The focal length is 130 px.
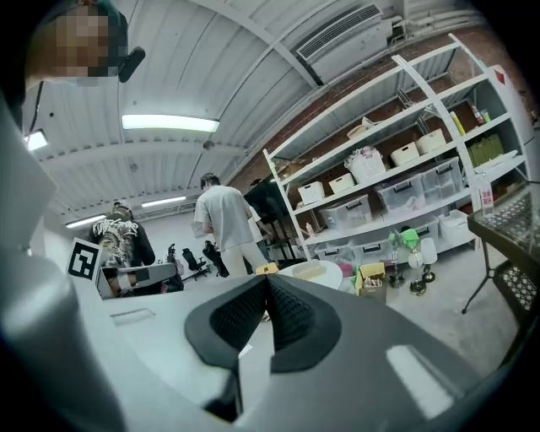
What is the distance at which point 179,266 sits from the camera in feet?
8.946

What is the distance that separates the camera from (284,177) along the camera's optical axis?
1600mm

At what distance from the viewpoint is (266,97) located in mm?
1642

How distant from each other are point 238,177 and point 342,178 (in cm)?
260.0

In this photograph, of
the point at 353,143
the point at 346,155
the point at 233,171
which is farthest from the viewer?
the point at 233,171

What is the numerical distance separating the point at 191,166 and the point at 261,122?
6.079ft

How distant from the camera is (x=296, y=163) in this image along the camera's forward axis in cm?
156.5

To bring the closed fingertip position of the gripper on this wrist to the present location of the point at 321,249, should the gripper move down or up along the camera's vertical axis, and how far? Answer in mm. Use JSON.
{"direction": "down", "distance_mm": 416}

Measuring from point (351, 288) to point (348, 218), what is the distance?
0.721m

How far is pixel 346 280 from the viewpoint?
3.643 feet

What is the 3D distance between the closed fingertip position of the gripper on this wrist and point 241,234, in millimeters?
1201

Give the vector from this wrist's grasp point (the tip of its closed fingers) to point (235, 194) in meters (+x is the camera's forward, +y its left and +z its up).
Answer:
(1.216, 0.332, 0.244)

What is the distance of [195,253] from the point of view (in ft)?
14.808

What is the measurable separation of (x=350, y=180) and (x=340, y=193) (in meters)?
0.178

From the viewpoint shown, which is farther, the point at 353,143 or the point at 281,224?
the point at 281,224

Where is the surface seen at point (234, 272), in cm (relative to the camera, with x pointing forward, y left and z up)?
(123.0, 34.1, -62.7)

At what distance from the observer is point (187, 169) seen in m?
2.662

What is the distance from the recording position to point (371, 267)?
3.231 feet

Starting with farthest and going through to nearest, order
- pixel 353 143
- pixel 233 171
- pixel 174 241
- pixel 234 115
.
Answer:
pixel 174 241 > pixel 233 171 > pixel 234 115 > pixel 353 143

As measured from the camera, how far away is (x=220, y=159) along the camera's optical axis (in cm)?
289.9

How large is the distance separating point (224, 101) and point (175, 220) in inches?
182.97

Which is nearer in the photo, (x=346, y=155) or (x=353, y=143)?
(x=353, y=143)

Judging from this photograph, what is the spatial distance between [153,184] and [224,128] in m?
2.220

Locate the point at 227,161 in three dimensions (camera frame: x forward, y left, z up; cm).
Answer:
(311.8, 105.4, 132.9)

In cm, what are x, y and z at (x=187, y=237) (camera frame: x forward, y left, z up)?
(453.7, 317.4, -99.2)

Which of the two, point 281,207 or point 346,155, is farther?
point 281,207

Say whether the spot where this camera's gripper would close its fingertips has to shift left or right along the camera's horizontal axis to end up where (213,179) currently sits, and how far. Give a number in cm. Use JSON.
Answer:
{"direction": "left", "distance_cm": 61.8}
